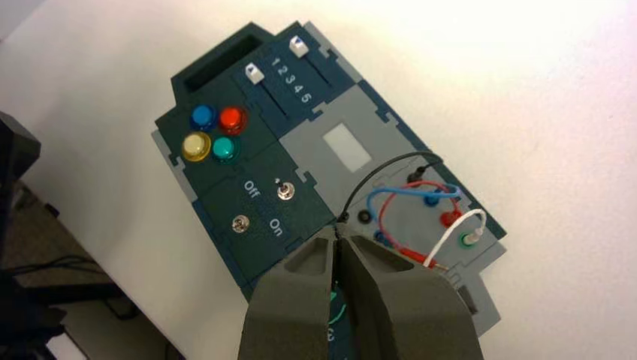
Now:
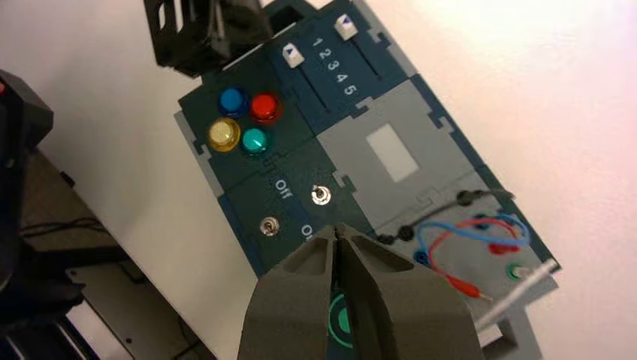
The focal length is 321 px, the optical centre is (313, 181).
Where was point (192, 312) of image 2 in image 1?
[174, 327]
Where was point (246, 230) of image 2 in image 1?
[218, 229]
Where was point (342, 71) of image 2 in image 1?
[298, 83]
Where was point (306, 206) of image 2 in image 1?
[272, 202]
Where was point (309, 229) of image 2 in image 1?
[276, 222]
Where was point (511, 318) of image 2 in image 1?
[468, 285]
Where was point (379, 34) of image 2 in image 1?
[328, 50]
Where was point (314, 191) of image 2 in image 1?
[279, 188]
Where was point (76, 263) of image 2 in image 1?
[61, 300]
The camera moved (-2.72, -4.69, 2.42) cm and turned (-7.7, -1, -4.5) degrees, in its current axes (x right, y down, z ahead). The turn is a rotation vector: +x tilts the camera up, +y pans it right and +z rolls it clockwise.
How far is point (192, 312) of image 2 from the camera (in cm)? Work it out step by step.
Same point in image 1: (174, 327)
Lens distortion: small
Corrected for the turn = (174, 327) rotated by (7.7, 1, 4.5) degrees = (178, 267)
Shift in y = 267 - 312 = -45 px
Pixels from centre = 267 - 181 = 86 px
Depth = (focal length * move down - pixels from centre * move ahead) / shift = (321 * (-4.69) - 86 * 2.42) / (-45) = (-1505.49 - 208.12) / (-45) = -1713.61 / (-45) = 38.1 cm
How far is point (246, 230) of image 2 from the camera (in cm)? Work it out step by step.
Same point in image 1: (218, 229)
Lens distortion: small
Corrected for the turn = (218, 229) rotated by (7.7, 1, 4.5) degrees = (223, 178)
Shift in y = 178 - 230 = -52 px
Pixels from centre = 178 - 181 = -3 px
Depth = (focal length * move down - pixels from centre * move ahead) / shift = (321 * (-4.69) - (-3) * 2.42) / (-52) = (-1505.49 - (-7.26)) / (-52) = -1498.23 / (-52) = 28.8 cm
